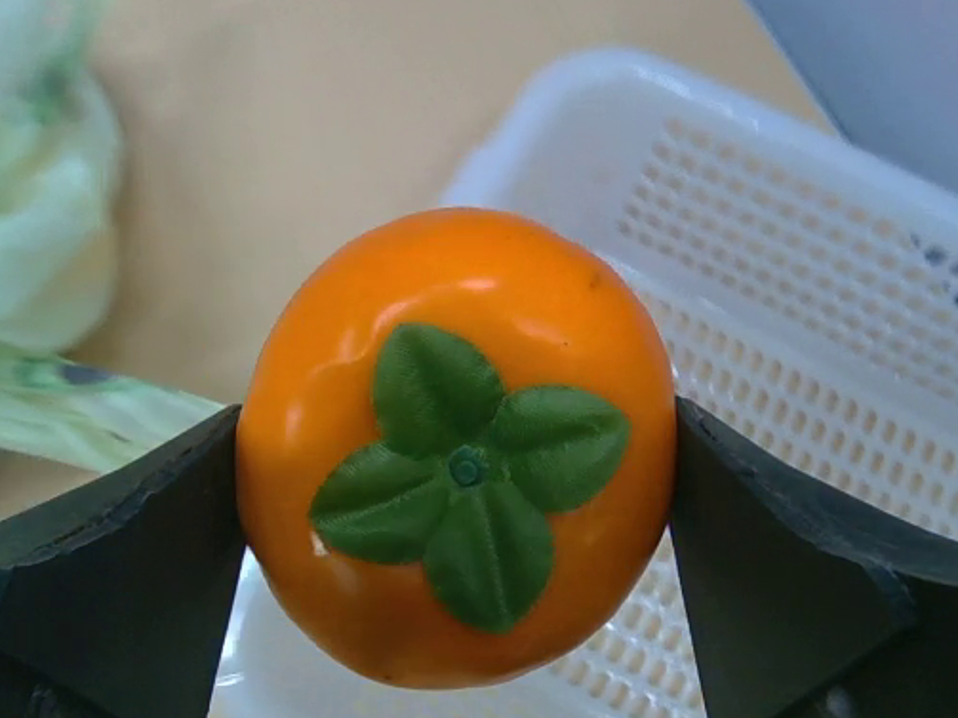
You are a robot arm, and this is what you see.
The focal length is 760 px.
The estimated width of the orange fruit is 7.1 cm.
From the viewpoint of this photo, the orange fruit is 11.2 cm away.
